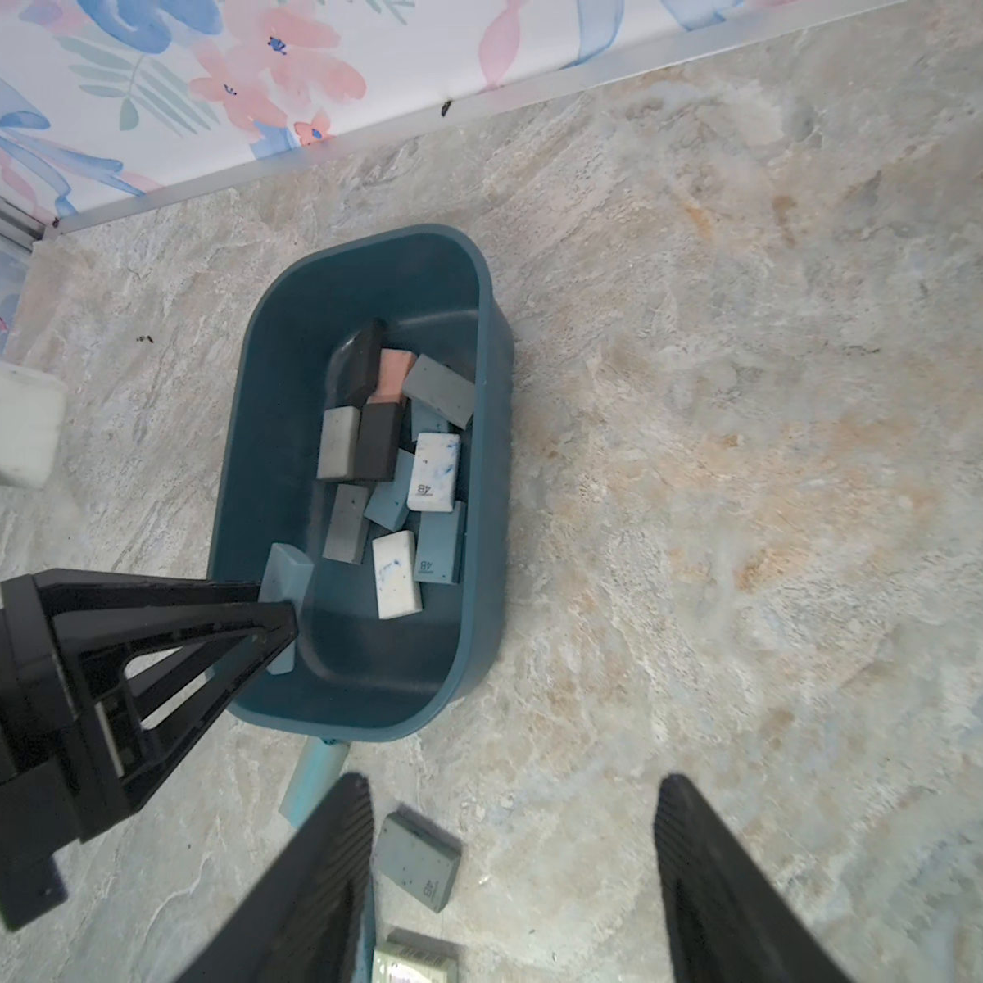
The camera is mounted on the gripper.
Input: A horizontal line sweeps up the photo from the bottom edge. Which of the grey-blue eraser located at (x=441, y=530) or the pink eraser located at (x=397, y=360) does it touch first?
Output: The grey-blue eraser
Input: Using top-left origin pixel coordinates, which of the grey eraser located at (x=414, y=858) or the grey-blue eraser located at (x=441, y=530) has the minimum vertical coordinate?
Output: The grey-blue eraser
